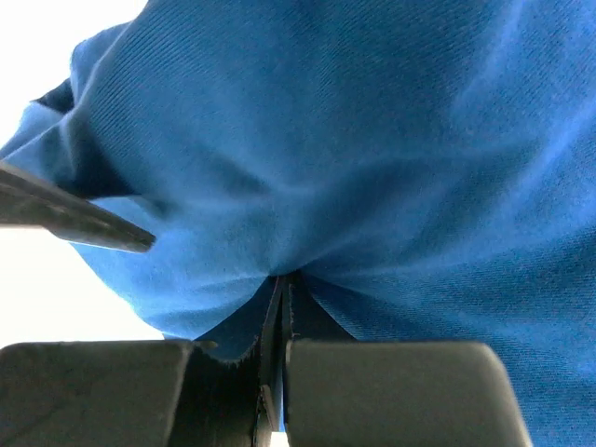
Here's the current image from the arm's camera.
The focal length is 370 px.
the blue cloth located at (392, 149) left/right of gripper: right
